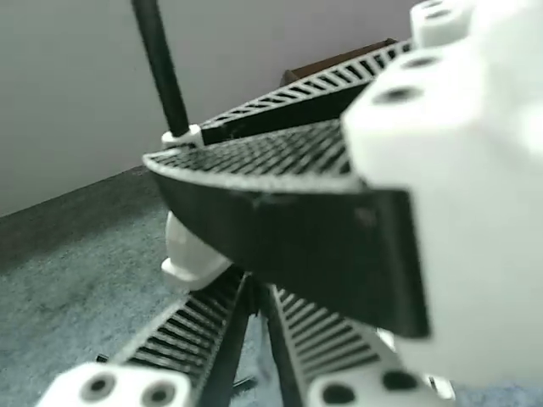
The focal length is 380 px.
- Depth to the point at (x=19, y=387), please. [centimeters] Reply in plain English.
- In camera coordinates, the point at (x=19, y=387) has a depth of 26.0 cm.
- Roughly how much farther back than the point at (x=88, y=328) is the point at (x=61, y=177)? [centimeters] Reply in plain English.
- With the point at (x=88, y=328) set to zero depth, the point at (x=61, y=177) sits at 15.7 cm.
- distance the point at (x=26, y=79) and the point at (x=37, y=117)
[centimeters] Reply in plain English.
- The Euclidean distance from the point at (x=26, y=79) to the point at (x=37, y=117) measures 4.0 cm.
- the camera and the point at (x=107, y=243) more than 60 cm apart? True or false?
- False
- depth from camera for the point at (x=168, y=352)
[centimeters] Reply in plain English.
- The estimated depth of the point at (x=168, y=352) from the camera is 8.6 cm.
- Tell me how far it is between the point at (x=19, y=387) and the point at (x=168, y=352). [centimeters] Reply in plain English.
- The Euclidean distance from the point at (x=19, y=387) to the point at (x=168, y=352) measures 24.7 cm.
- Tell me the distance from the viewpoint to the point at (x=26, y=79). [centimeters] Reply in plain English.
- The distance between the lens and the point at (x=26, y=79) is 38.4 cm.
